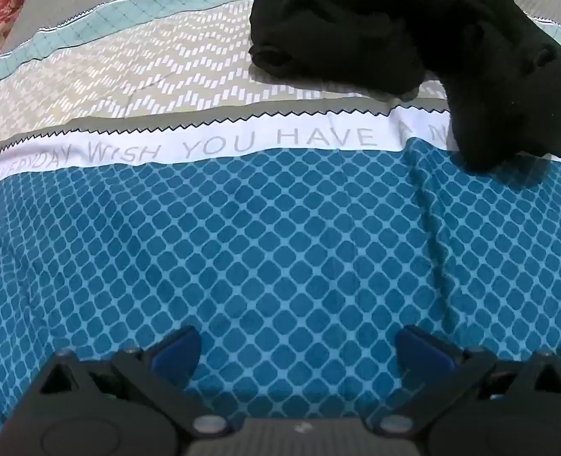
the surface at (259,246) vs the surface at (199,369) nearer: surface at (199,369)
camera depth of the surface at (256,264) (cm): 16.6
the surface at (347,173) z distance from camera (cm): 19.3
